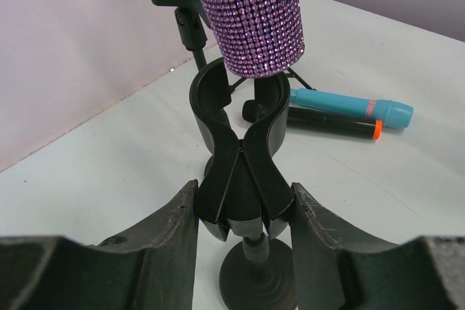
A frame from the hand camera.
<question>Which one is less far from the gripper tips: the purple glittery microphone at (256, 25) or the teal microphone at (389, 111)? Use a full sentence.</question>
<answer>Comparing distances from the fingertips to the purple glittery microphone at (256, 25) and to the teal microphone at (389, 111), the shorter one belongs to the purple glittery microphone.</answer>
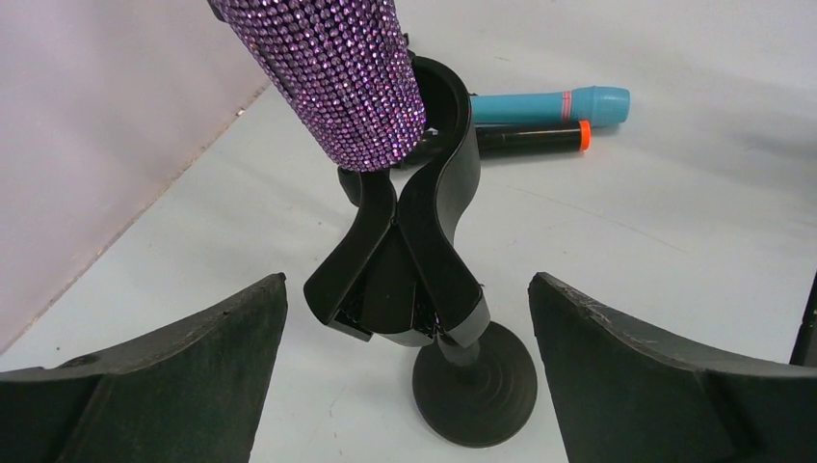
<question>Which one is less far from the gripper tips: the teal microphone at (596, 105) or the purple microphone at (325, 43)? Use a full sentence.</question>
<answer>Comparing distances from the fingertips to the teal microphone at (596, 105) and to the purple microphone at (325, 43), the shorter one belongs to the purple microphone.</answer>
